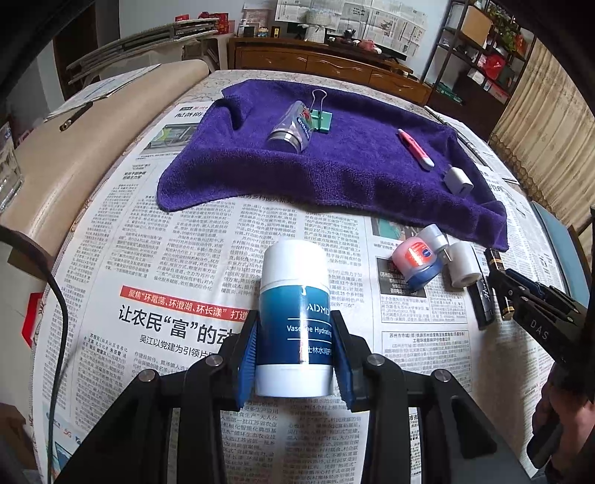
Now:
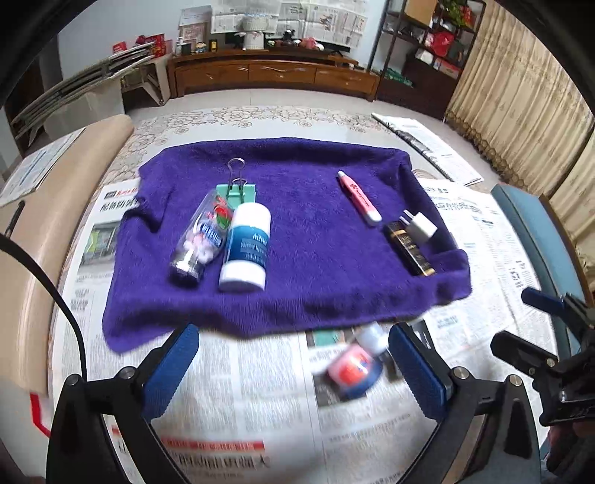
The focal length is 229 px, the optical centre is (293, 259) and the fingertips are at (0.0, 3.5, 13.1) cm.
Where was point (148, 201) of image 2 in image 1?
[239, 98]
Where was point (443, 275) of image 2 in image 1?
[486, 209]
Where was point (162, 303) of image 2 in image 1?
[246, 152]
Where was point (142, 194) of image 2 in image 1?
[234, 95]
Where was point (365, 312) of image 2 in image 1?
[420, 214]
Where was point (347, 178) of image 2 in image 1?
[406, 134]
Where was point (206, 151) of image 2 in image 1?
[287, 88]
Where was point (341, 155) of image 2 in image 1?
[400, 119]
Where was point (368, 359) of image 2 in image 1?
[430, 252]
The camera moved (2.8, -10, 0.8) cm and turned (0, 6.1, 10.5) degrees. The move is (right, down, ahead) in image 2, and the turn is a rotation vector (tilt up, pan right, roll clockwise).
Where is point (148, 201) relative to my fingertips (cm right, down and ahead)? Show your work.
In image 1: (239, 98)
Lens distortion: too large to triangulate
Depth by eye ≈ 17.7 cm
Right of the camera ≈ -13.5 cm
Down from the camera ≈ -5.3 cm
From the fingertips = (right, down, depth) − fingertips = (-13.5, -5.3, 17.7) − (0.0, 3.5, 13.1) = (-13.5, -8.8, 4.6) cm
Would closing now pinch that exact spot? no
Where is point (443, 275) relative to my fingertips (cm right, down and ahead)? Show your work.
In image 1: (486, 209)
Lens distortion: too large to triangulate
Depth by eye ≈ 18.0 cm
Right of the camera ≈ 13.9 cm
Down from the camera ≈ 1.5 cm
From the fingertips = (right, down, depth) − fingertips = (13.9, 1.5, 18.0) − (0.0, 3.5, 13.1) = (13.9, -2.0, 4.9) cm
Would closing now pinch that exact spot? no
